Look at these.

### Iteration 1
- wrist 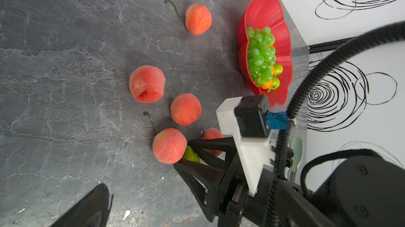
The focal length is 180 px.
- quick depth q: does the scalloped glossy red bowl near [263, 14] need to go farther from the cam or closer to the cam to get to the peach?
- closer
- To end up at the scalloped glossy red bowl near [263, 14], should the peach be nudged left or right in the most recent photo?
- right
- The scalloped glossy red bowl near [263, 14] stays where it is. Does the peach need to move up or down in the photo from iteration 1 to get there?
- up

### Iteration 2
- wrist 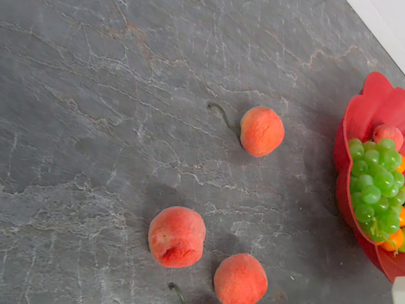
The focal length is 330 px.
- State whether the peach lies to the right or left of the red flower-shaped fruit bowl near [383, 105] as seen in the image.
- left
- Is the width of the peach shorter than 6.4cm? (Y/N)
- Y
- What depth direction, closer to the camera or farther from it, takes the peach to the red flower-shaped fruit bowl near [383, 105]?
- farther
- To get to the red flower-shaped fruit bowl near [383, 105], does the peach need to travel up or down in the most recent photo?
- up
